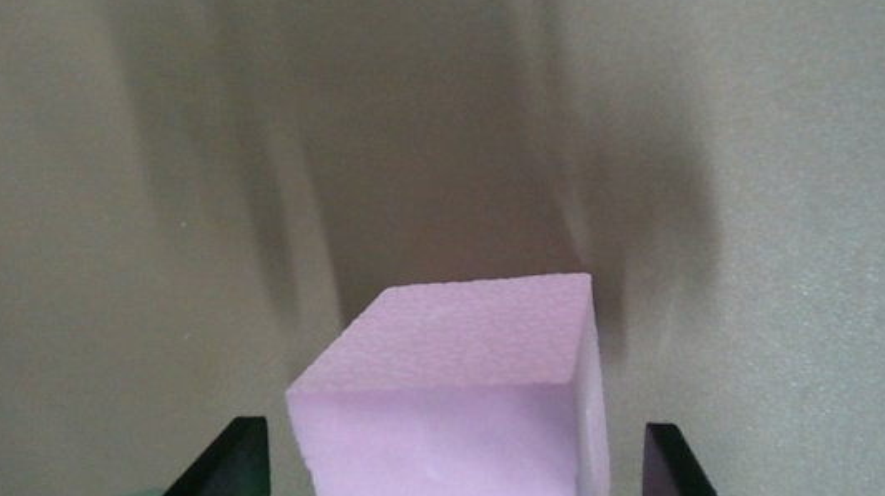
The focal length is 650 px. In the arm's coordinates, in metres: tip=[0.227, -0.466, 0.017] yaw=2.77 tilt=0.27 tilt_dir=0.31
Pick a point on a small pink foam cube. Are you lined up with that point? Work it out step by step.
Small pink foam cube: at (462, 457)
Spot straight below the gripper: (458, 455)
Gap right in the image ≈ 0.012 m
Gap up in the image ≈ 0.026 m
Image right, in the arm's axes = (cos(yaw), sin(yaw)) = (cos(2.77), sin(2.77)) = (-0.932, 0.363)
Image up, in the arm's axes = (-sin(yaw), cos(yaw)) = (-0.363, -0.932)
Move = gap right × image right + gap up × image up = 0.012 × (-0.932, 0.363) + 0.026 × (-0.363, -0.932) = (-0.021, -0.020) m
Target = tip + move = (0.227, -0.466) + (-0.021, -0.020) = (0.206, -0.486) m
Distance to move = √((-0.021)² + (-0.020)²) = 0.029 m
Lined up (within 0.02 m)? 0.029 ≥ 0.02, so no
